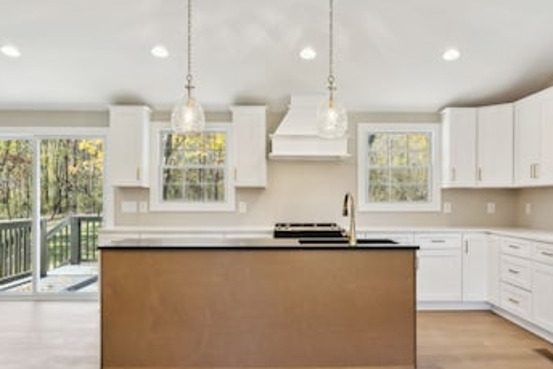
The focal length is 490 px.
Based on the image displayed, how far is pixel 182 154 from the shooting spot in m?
5.92

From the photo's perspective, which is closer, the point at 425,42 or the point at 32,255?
the point at 425,42

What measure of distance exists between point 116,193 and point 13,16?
2269mm

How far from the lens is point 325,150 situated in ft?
17.5

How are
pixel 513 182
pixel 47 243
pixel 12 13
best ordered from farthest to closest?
pixel 47 243 → pixel 513 182 → pixel 12 13

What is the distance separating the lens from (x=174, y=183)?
5.92 m

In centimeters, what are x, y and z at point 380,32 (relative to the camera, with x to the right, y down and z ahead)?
(95, -138, 446)

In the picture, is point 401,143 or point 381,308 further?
point 401,143

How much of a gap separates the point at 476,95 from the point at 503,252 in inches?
71.4

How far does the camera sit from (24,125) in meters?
5.95

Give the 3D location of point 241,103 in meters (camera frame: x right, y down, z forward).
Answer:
(-0.39, -0.93, 5.69)

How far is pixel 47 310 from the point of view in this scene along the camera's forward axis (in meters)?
5.32

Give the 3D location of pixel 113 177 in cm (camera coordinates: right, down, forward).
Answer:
(-180, -7, 549)

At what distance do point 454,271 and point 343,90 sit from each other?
233 cm

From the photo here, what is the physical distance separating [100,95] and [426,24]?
3571 millimetres

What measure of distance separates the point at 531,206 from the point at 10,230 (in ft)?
20.3

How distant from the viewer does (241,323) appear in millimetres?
3529

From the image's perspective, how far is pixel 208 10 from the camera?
4186 mm

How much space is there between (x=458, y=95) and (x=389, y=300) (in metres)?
2.98

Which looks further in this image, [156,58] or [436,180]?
[436,180]

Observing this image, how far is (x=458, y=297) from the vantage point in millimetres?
5170

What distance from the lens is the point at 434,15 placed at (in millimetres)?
4184

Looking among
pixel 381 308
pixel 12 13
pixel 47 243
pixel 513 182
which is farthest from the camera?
pixel 47 243
